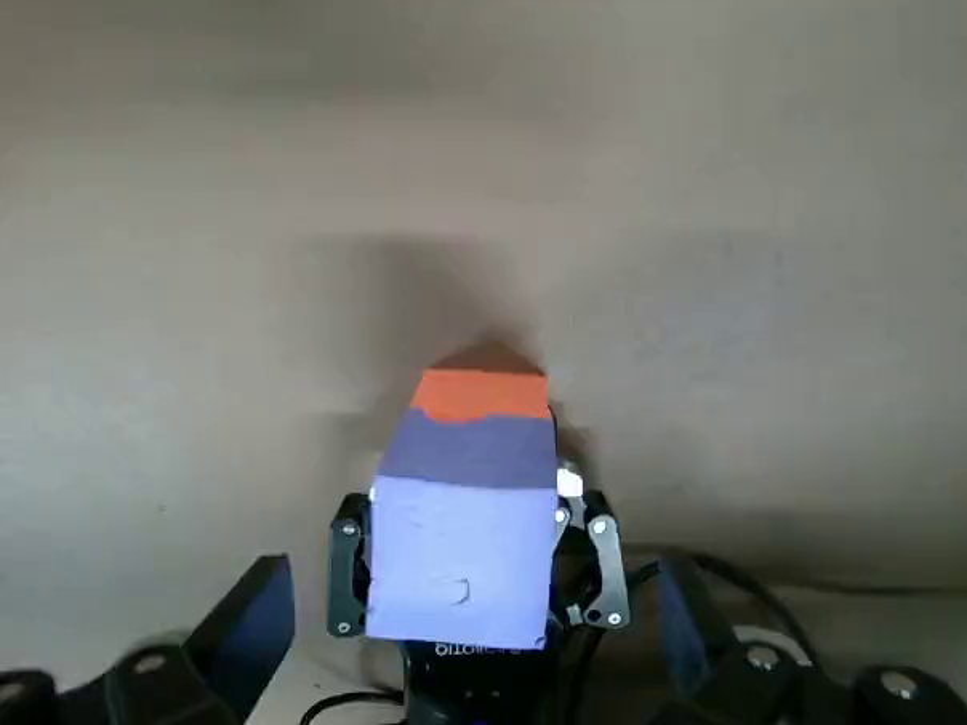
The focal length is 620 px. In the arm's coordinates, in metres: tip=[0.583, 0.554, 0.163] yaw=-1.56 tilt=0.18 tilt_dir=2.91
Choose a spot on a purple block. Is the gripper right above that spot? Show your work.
Purple block: pixel (460, 556)
Spot straight below the gripper: (494, 469)
Gap right in the image: about -0.010 m
Gap up in the image: about -0.024 m
Image right, in the arm's axes = (cos(yaw), sin(yaw)) = (cos(-1.56), sin(-1.56)) = (0.011, -1.000)
Image up, in the arm's axes = (-sin(yaw), cos(yaw)) = (1.000, 0.011)
Move = gap right * image right + gap up * image up = -0.010 * (0.011, -1.000) + (-0.024) * (1.000, 0.011) = (-0.024, 0.010) m
New position = tip + move = (0.583, 0.554) + (-0.024, 0.010) = (0.559, 0.564) m
Distance to move = sqrt((-0.024)^2 + 0.010^2) = 0.026 m
Lined up (within 0.02 m)? 0.026 >= 0.02, so no
